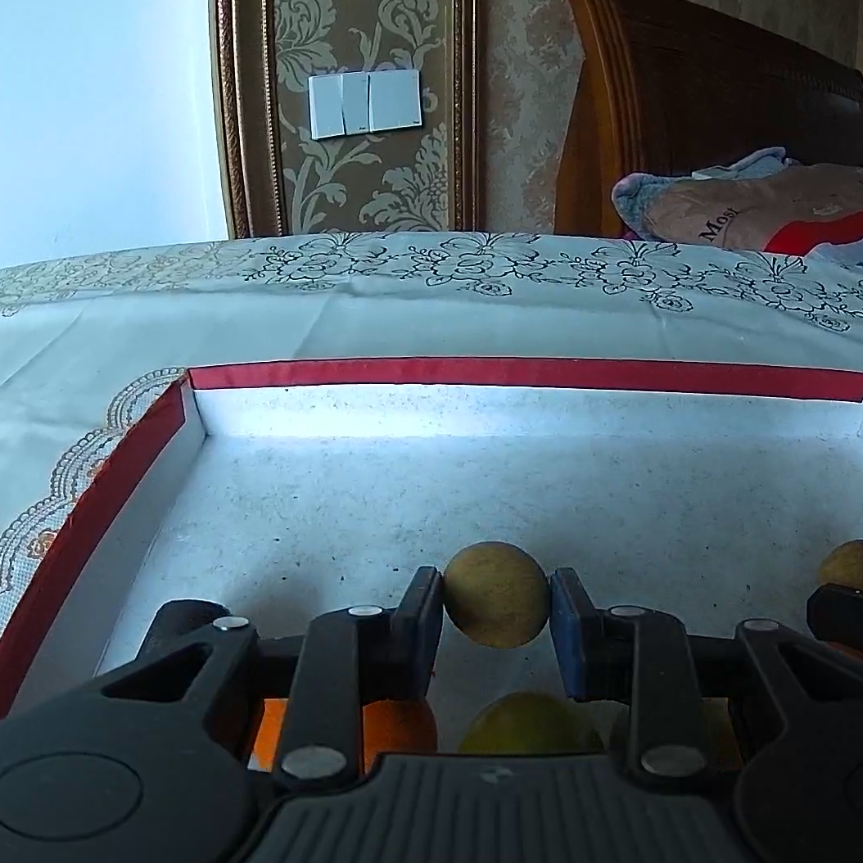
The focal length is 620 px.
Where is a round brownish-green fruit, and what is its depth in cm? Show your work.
Pixel: (494, 586)
Edge pixels: (496, 541), (496, 648)
Span in the image = 648 - 541 = 107 px
Real span: about 2.6 cm
Distance from the camera = focal length * real span / span in the image = 620 * 2.6 / 107 = 15.1 cm
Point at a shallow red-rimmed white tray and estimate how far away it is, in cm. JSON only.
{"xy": [281, 494], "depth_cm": 22.6}
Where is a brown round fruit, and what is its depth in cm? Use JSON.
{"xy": [859, 564], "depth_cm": 16.1}
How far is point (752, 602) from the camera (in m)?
0.187
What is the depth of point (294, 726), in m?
0.066
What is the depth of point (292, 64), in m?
0.662
